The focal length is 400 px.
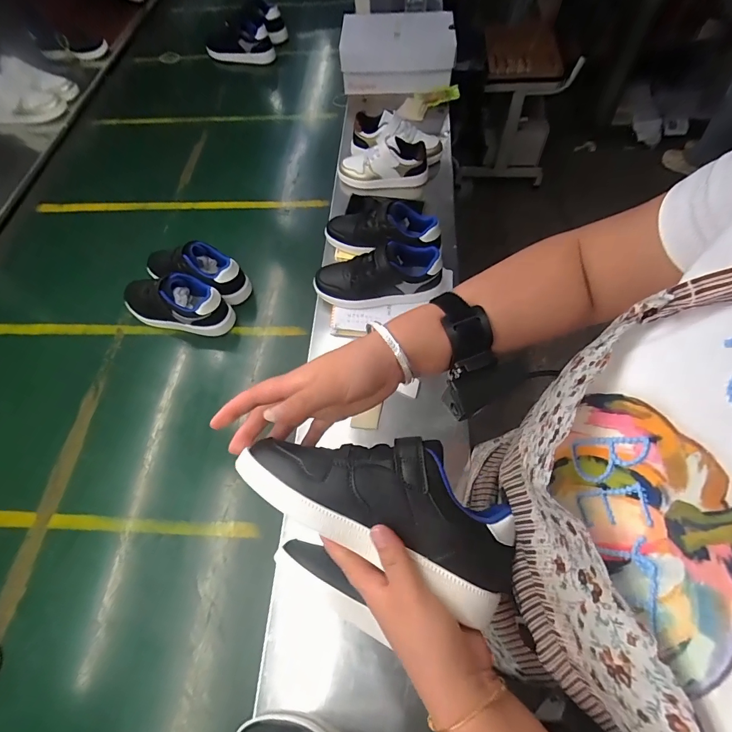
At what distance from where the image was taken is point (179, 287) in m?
0.720

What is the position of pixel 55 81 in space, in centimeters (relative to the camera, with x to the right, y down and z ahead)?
(-84.0, -77.0, 107.1)

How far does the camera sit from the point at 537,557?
227 millimetres

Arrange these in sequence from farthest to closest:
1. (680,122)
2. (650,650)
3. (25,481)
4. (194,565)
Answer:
1. (680,122)
2. (25,481)
3. (194,565)
4. (650,650)

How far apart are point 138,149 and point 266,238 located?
1.415ft

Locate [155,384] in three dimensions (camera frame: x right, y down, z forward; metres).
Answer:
(-0.385, 0.034, 0.725)

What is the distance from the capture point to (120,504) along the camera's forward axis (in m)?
0.617

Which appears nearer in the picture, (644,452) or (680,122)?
(644,452)

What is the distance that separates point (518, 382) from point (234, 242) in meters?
1.250

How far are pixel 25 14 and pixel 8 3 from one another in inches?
1.47

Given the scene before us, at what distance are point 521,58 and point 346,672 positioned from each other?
1836 millimetres

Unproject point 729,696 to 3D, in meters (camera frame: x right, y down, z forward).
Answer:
(0.127, 0.115, 0.138)

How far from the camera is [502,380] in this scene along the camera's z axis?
0.348 meters

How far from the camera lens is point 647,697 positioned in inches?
6.03

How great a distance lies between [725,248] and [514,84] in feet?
5.461

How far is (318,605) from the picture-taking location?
50.1 centimetres

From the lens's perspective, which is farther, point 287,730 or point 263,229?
point 263,229

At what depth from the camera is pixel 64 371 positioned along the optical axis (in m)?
0.916

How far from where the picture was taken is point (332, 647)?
486mm

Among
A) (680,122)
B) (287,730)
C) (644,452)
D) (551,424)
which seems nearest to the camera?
(644,452)

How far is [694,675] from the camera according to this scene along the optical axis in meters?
0.146

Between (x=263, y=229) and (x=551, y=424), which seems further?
(x=263, y=229)

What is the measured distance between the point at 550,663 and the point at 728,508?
0.617 ft
